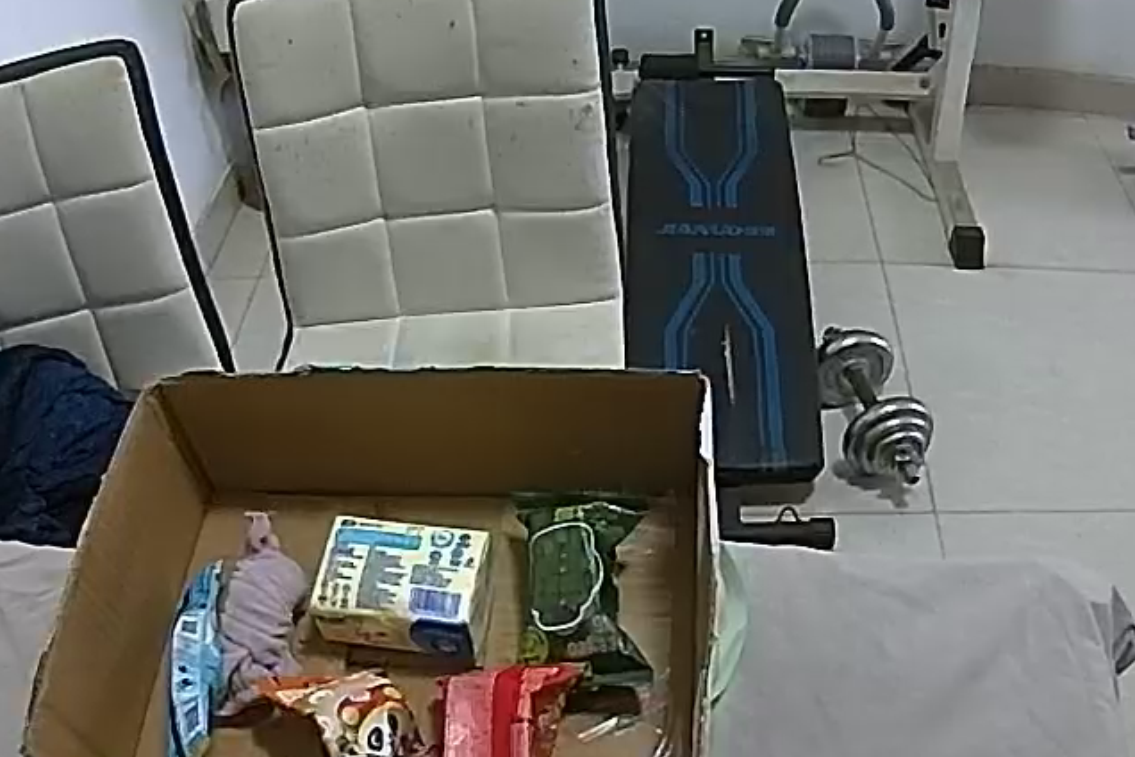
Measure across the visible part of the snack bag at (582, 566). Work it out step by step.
Physical size ≈ 10.5 cm
Endpoints: (580, 495), (586, 688)
Size in the image = √((586 − 580)² + (688 − 495)²) = 193 px
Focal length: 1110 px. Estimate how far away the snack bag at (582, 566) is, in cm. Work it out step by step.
Depth = focal length × physical size ÷ size in the image = 1110 × 10.5 ÷ 193 = 60.4 cm
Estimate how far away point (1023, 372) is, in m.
1.770
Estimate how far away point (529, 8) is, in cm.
101.5
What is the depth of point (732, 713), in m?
0.587
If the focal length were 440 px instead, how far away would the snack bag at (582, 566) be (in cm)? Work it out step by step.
Depth = focal length × physical size ÷ size in the image = 440 × 10.5 ÷ 193 = 23.9 cm
